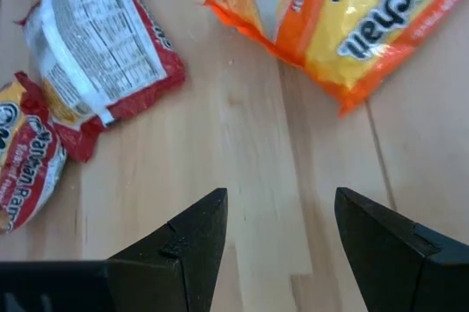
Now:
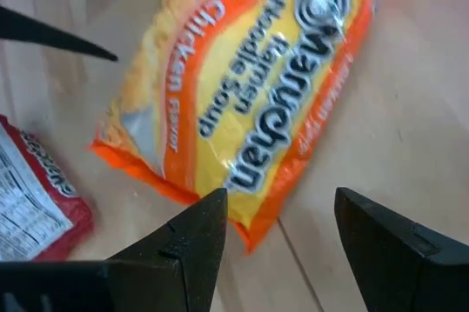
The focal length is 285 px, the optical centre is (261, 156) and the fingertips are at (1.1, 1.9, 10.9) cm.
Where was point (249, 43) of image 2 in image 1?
out of view
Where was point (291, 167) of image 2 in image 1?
[400, 49]
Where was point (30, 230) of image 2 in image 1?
[127, 72]
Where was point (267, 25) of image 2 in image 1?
out of view
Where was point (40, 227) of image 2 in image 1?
[136, 71]
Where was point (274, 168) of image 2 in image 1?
[384, 46]
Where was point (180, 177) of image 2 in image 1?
[292, 41]
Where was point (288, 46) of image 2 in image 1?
out of view
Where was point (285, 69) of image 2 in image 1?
out of view
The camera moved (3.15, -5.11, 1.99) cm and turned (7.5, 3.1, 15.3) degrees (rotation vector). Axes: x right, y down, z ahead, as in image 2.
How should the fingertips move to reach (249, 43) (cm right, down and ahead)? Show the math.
Match in image 1: out of view, so can't triangulate
Depth ≈ 12.2 cm
Right of the camera = (x - centre x) · depth / focal length = (249 - 261) · 12.2 / 285 = -0.5 cm
Down from the camera = (y - centre y) · depth / focal length = (43 - 156) · 12.2 / 285 = -4.8 cm
Offset = (right, down, depth) - fingertips = (-0.5, -4.8, 12.2) - (1.1, 1.9, 10.9) = (-1.6, -6.7, 1.3) cm
Between the fingers? no
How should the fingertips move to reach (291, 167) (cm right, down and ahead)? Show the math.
Match in image 1: (400, 49)
Lens distortion: small
With the camera's turn undone = (400, 49) rotated by (-7.5, -3.1, -15.3) degrees = (350, 63)
Disparity in y = 63 - 167 = -104 px
Pixels from centre = 63 - 156 = -93 px
Depth = (focal length · move down - pixels from centre · move ahead) / disparity = (285 · (-5.11) - (-93) · 1.99) / (-104) = (-1456.35 - (-185.07)) / (-104) = -1271.28 / (-104) = 12.2 cm
Right of the camera = (x - centre x) · depth / focal length = (291 - 261) · 12.2 / 285 = 1.3 cm
Down from the camera = (y - centre y) · depth / focal length = (167 - 156) · 12.2 / 285 = 0.5 cm
Offset = (right, down, depth) - fingertips = (1.3, 0.5, 12.2) - (1.1, 1.9, 10.9) = (0.2, -1.4, 1.3) cm
Between the fingers? no
